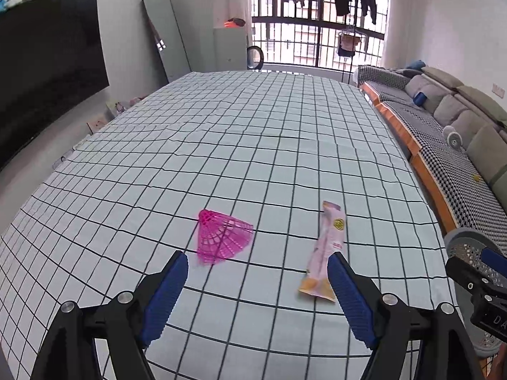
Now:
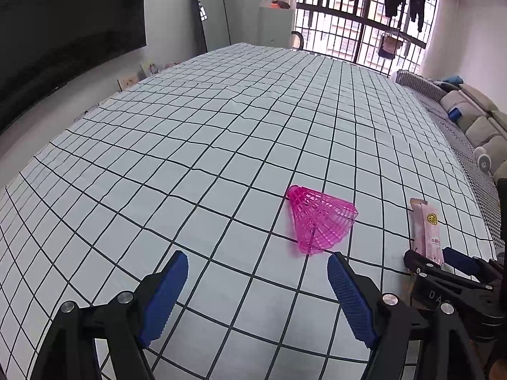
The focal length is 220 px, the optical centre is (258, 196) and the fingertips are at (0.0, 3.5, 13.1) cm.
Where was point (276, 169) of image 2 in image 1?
[196, 197]
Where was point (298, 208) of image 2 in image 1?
[204, 227]
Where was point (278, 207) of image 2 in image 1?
[193, 229]
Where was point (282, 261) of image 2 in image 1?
[193, 270]
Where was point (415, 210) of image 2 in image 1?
[325, 213]
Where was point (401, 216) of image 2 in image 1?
[311, 219]
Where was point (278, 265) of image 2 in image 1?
[189, 273]
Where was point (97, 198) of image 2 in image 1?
[72, 239]
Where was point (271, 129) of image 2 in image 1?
[197, 161]
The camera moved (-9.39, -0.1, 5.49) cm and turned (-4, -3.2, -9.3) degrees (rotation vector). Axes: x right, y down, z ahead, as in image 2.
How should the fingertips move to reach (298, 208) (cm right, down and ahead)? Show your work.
Match in image 1: (204, 227)
Lens distortion: small
Without the rotation = (204, 227) rotated by (4, 3.2, 9.3) degrees = (214, 203)
Parallax in x = 214 - 298 = -84 px
Pixels from centre = 214 - 258 = -44 px
Depth = (focal length * move right - pixels from centre * move ahead) / parallax = (220 * (-9.39) - (-44) * 5.49) / (-84) = (-2065.8 - (-241.56)) / (-84) = -1824.24 / (-84) = 21.7 cm
Right of the camera = (x - centre x) * depth / focal length = (298 - 258) * 21.7 / 220 = 3.9 cm
Down from the camera = (y - centre y) * depth / focal length = (208 - 196) * 21.7 / 220 = 1.2 cm
From the fingertips = (right, down, depth) - fingertips = (3.9, 1.2, 21.7) - (0.0, 3.5, 13.1) = (3.9, -2.3, 8.6) cm
Would closing now pinch that exact spot? no
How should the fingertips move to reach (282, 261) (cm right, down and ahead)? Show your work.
Match in image 1: (193, 270)
Lens distortion: too large to triangulate
Estimated depth: about 18.4 cm
Right of the camera: about 2.1 cm
Down from the camera: about 5.6 cm
From the fingertips = (right, down, depth) - fingertips = (2.1, 5.6, 18.4) - (0.0, 3.5, 13.1) = (2.1, 2.1, 5.3) cm
Would closing now pinch that exact spot? no
